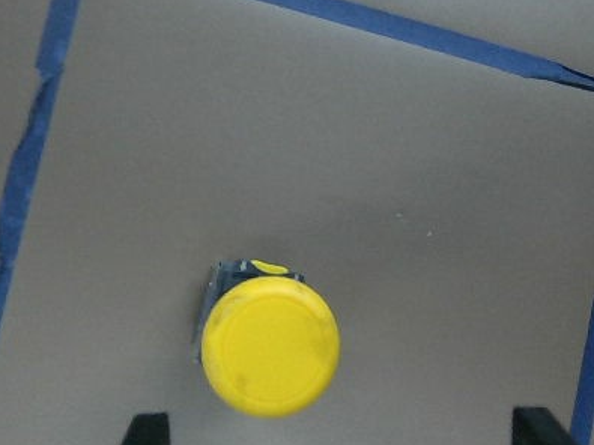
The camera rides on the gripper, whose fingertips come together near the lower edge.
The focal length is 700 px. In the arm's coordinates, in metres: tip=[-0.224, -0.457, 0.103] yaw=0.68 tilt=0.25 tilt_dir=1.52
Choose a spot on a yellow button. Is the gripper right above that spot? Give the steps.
Yellow button: pixel (271, 336)
Where the gripper would land: (312, 412)
Gap right in the image ≈ -0.011 m
Gap up in the image ≈ 0.021 m
Image right, in the arm's axes = (cos(yaw), sin(yaw)) = (cos(0.68), sin(0.68)) = (0.778, 0.629)
Image up, in the arm's axes = (-sin(yaw), cos(yaw)) = (-0.629, 0.778)
Move = gap right × image right + gap up × image up = -0.011 × (0.778, 0.629) + 0.021 × (-0.629, 0.778) = (-0.022, 0.009) m
Target = tip + move = (-0.224, -0.457) + (-0.022, 0.009) = (-0.246, -0.448) m
Distance to move = √((-0.022)² + 0.009²) = 0.024 m
Lined up (within 0.02 m)? 0.024 ≥ 0.02, so no
